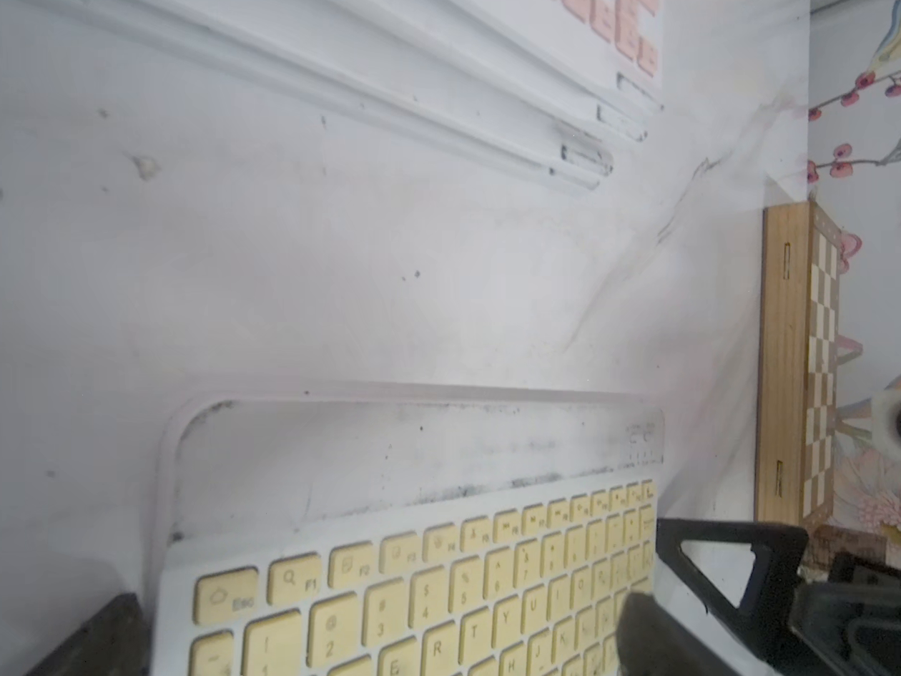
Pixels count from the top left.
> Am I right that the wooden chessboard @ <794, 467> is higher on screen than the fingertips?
yes
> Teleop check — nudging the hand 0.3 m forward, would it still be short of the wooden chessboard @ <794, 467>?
no
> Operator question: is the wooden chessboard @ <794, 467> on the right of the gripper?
yes
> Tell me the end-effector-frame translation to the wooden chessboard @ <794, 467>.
right by 0.309 m, down by 0.148 m, forward by 0.223 m
